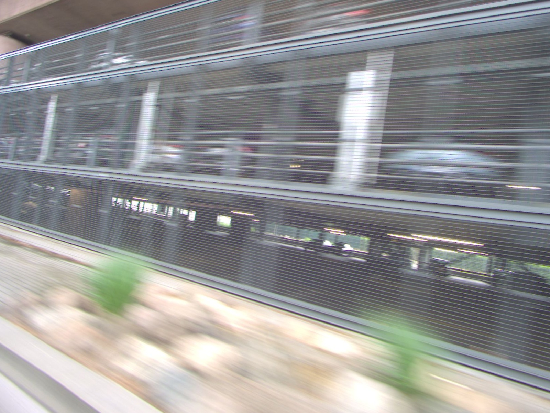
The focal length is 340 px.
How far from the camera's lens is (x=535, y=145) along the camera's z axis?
13.7 feet

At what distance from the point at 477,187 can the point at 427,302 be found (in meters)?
8.74

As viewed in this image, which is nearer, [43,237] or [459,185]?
[459,185]

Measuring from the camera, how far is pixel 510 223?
4.08 meters

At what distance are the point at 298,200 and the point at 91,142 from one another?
686 centimetres

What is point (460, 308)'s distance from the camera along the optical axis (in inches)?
462

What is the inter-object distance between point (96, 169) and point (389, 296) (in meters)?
10.1

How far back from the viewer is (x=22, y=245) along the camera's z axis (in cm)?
832

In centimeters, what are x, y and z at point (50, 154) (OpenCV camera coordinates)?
(-699, -154, 1086)

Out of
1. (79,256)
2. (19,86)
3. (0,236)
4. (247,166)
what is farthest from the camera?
(19,86)

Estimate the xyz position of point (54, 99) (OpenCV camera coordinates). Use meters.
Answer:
(-6.76, -3.15, 10.72)

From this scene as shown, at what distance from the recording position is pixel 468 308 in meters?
11.8

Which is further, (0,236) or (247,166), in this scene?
(0,236)

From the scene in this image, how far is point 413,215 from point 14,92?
1395cm

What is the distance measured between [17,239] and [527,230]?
443 inches

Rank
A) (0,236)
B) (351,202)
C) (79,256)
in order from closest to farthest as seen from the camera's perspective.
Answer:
(351,202) → (79,256) → (0,236)

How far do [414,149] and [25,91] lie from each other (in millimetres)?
13036

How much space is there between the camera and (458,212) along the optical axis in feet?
14.6

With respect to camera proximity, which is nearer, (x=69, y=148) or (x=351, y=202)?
(x=351, y=202)

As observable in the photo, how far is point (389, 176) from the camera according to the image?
523 centimetres

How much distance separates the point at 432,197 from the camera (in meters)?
4.77

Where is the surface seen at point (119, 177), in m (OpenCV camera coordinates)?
(-3.76, -0.68, 8.40)

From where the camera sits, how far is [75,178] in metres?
9.50
